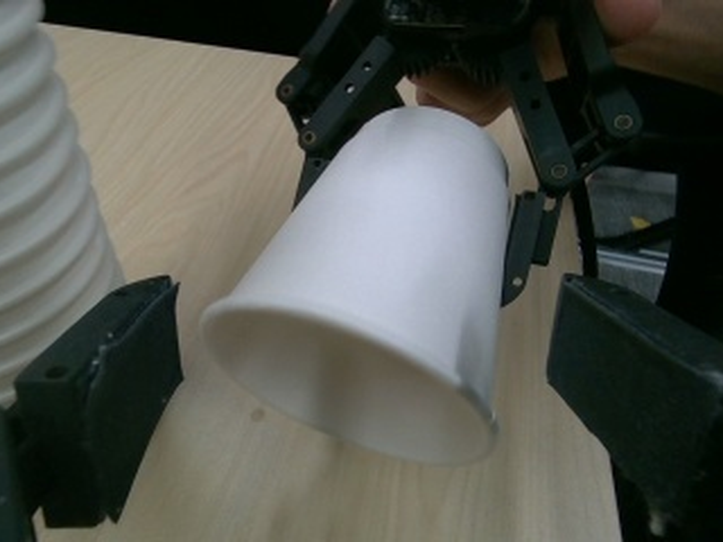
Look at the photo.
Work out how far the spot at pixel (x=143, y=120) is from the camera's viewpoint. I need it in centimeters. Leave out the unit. 38.8
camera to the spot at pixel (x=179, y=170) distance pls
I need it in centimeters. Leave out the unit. 34.1
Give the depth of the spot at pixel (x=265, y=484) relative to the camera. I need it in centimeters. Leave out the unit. 19.4
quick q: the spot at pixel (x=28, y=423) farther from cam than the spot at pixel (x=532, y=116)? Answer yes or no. no
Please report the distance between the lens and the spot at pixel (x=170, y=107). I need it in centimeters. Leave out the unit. 40.5
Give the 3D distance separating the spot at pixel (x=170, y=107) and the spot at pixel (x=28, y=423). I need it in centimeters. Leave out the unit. 39.9
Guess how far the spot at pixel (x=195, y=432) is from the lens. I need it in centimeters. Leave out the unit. 20.5
